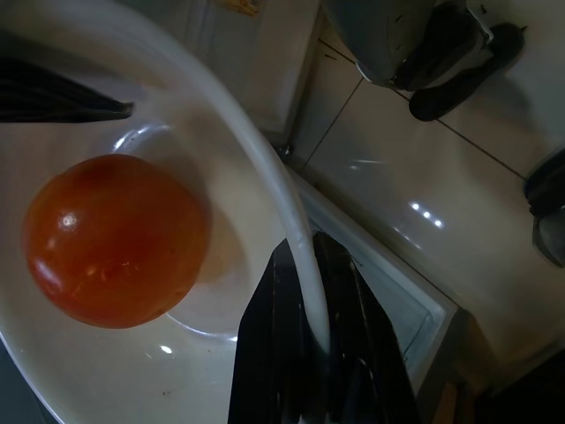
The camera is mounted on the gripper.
Who is nearer to the camera, the spot at [102, 115] or the spot at [209, 331]? Reply in plain English.
The nearer to the camera, of the spot at [102, 115] and the spot at [209, 331], is the spot at [102, 115].

Measured from the camera, is the spot at [145, 283] farther than the spot at [311, 76]?
no

is the camera less than 30 centimetres away from the spot at [13, 152]
yes

Camera distance of the spot at [108, 71]? Reply in plain English.
Along the camera's viewing axis, the spot at [108, 71] is 10 centimetres out.

Please report the distance between the lens and the spot at [61, 223]. Reply in plain English.
The distance from the camera to the spot at [61, 223] is 11 centimetres.

